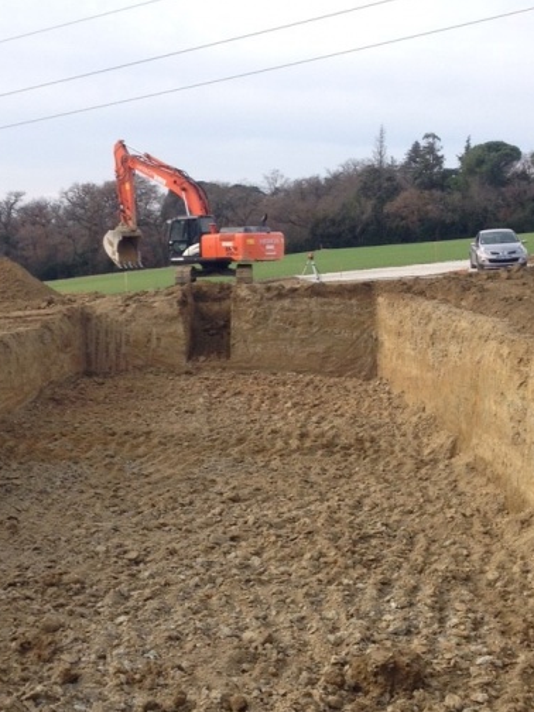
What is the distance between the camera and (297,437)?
11951 millimetres

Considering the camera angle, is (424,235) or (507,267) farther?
(424,235)

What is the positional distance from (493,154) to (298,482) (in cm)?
6257

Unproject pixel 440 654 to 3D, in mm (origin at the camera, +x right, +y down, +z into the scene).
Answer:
(1098, 1907, 6164)

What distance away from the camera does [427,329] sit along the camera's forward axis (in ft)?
44.4

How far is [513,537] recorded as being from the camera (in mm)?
8210

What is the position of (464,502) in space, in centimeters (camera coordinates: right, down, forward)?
(191, 142, 937)

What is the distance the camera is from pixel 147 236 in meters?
53.8

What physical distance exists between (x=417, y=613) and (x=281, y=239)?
1651cm

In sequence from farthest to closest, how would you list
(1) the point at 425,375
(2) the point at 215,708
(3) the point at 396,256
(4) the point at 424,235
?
(4) the point at 424,235 > (3) the point at 396,256 > (1) the point at 425,375 > (2) the point at 215,708

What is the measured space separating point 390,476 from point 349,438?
1557 millimetres

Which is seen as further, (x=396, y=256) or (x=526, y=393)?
(x=396, y=256)

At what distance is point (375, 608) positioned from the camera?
687cm

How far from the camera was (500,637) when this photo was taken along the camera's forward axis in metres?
6.42

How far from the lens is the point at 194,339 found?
18.1 metres

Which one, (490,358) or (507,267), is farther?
(507,267)

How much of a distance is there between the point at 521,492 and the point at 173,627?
378 cm

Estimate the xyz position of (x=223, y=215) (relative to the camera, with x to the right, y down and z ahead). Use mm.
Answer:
(-2741, -8890, 59399)

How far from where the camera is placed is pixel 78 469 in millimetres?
10676

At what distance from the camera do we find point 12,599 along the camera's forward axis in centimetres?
689

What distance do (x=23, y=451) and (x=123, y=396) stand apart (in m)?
3.85

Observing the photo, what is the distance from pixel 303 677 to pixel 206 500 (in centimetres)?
384

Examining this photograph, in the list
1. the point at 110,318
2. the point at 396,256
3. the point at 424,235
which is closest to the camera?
the point at 110,318
